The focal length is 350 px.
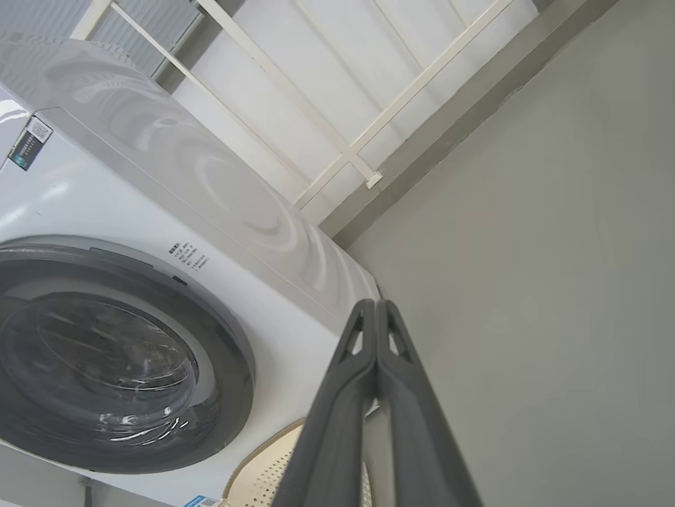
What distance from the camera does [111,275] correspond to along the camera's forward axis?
43.2 cm

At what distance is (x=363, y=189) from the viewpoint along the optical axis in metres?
1.262

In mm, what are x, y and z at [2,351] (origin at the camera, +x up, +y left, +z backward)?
(-145, 495, -524)

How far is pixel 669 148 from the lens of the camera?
20.76 inches

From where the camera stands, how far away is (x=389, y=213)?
1.229 meters

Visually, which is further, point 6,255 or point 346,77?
point 346,77

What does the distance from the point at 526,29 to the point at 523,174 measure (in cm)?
71.7

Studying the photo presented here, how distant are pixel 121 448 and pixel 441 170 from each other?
3.611 ft

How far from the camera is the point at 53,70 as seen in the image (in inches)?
17.97

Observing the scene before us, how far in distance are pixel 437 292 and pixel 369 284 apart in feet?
0.550

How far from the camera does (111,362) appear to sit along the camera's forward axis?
1.995 ft

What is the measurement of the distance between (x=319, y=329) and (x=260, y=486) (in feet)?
1.238

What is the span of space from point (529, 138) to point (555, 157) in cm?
15.7

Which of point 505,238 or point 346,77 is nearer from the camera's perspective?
point 505,238

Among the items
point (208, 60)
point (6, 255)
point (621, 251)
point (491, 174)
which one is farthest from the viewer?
point (208, 60)

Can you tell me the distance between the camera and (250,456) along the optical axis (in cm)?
65.8

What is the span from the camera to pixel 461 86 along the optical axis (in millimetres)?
1212

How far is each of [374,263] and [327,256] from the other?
13.28 inches

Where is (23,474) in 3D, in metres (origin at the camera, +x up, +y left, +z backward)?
(-0.871, 1.236, -1.373)

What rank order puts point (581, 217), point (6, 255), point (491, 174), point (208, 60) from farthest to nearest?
1. point (208, 60)
2. point (491, 174)
3. point (581, 217)
4. point (6, 255)

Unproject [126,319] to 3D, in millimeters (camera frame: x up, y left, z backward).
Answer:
(-97, 308, -525)

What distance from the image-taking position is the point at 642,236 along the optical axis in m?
0.475
